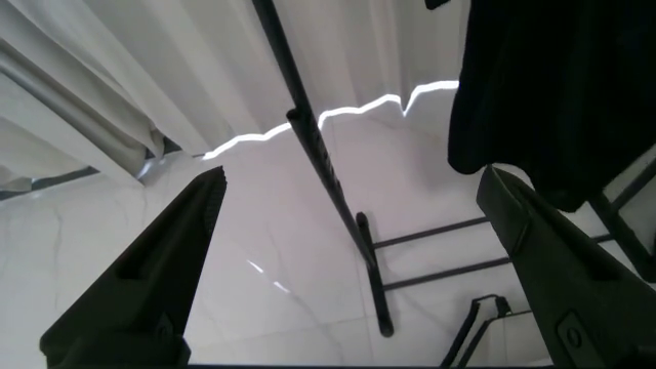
Please estimate how far pixel x=91, y=264 lies from pixel x=406, y=302. (in meters)
1.29

Does pixel x=100, y=181 or pixel x=406, y=302 sit farther from the camera?
pixel x=100, y=181

Quick one: pixel x=444, y=231 nearer the lens than pixel x=91, y=264? True or false?
true

please estimate depth for pixel x=437, y=75
(in meters)
1.35

Estimate depth: pixel x=2, y=304. (in meters)
1.38

